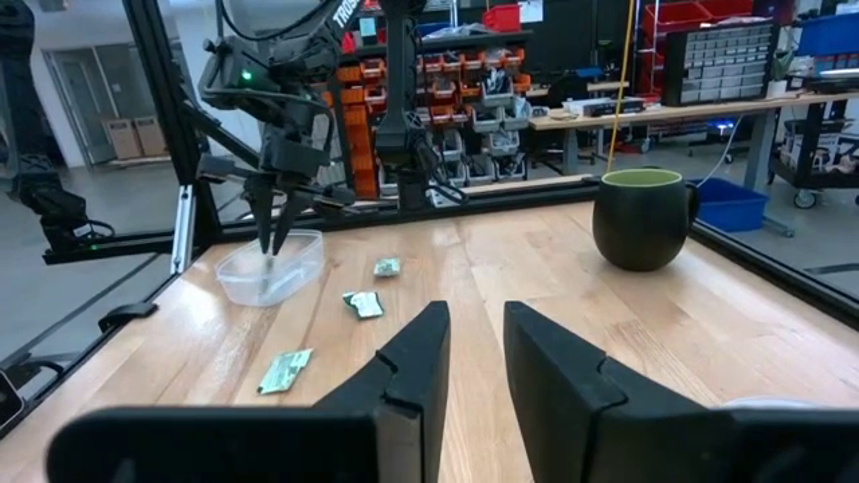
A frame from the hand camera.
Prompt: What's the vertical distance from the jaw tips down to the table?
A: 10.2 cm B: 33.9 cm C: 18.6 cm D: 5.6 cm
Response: C

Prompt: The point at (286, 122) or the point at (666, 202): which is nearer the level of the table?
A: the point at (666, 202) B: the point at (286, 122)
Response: A

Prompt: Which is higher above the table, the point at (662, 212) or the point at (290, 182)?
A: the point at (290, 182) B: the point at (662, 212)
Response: A

